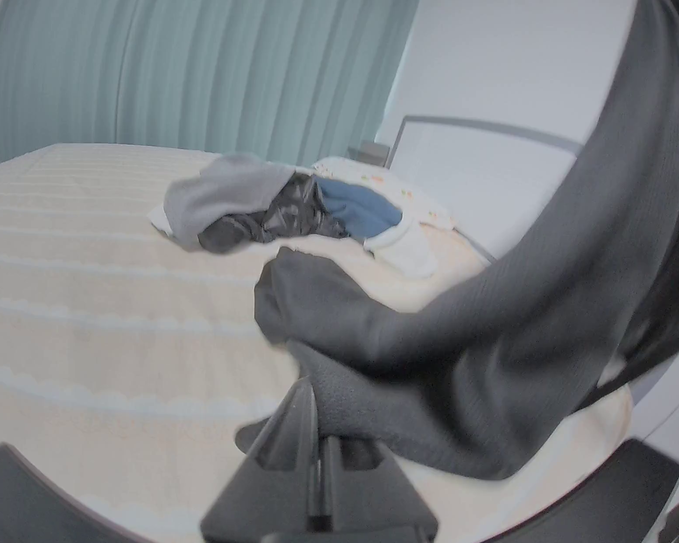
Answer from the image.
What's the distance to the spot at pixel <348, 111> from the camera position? Maybe 135 centimetres.
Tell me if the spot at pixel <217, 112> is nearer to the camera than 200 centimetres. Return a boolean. true
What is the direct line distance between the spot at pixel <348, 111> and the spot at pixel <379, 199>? They're about 133 centimetres apart.
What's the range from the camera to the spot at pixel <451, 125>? 84 centimetres or so.
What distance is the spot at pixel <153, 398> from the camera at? Around 12 centimetres.
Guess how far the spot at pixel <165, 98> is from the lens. 87 centimetres or so.
